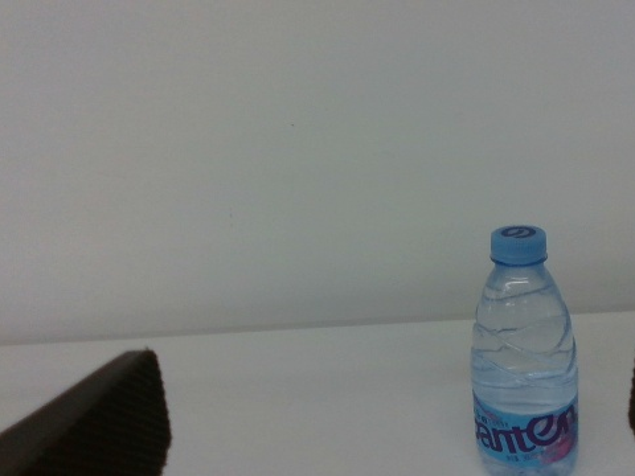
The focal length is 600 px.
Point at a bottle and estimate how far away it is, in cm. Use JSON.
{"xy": [524, 341], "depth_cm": 34.1}
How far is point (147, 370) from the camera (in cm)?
11.3
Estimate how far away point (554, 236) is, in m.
0.623
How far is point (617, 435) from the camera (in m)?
0.423
